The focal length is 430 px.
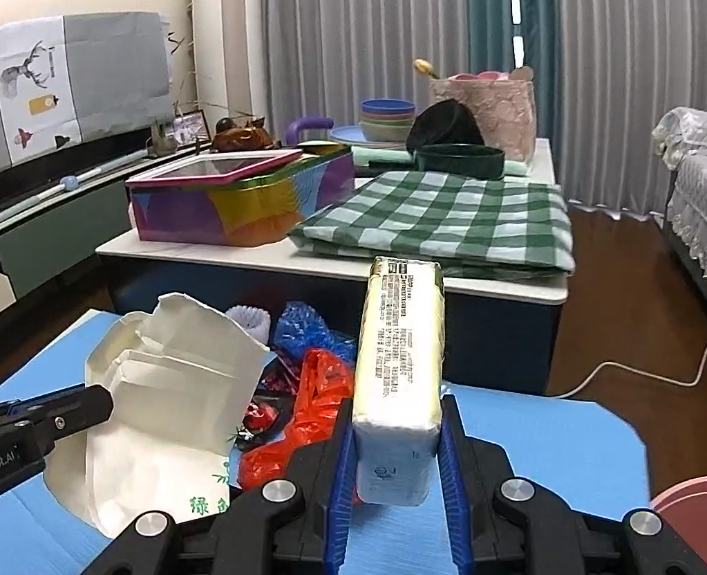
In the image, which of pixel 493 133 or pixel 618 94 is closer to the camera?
pixel 493 133

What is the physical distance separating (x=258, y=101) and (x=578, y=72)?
1.601 metres

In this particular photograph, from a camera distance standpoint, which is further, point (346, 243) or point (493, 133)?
point (493, 133)

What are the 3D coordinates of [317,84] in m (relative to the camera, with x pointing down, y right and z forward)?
(-1.132, -0.220, 2.178)

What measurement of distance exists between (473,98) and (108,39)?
1.495 m

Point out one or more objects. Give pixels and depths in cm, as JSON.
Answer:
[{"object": "yellow tissue pack", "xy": [400, 380], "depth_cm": 11.1}]

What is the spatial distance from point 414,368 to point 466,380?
0.276 meters

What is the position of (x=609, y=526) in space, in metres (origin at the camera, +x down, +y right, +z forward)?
(0.047, 0.050, 0.063)

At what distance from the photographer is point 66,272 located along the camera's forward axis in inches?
54.66

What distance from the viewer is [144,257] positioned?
48.9 cm

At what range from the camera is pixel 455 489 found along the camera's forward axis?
8.1 centimetres

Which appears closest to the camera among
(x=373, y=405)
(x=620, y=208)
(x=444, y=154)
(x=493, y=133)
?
(x=373, y=405)

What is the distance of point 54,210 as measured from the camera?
1.163 m

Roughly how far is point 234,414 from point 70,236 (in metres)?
1.409

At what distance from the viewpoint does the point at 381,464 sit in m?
0.113

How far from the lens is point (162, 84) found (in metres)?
1.611

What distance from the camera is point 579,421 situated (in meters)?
0.309

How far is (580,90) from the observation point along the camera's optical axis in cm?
167.2
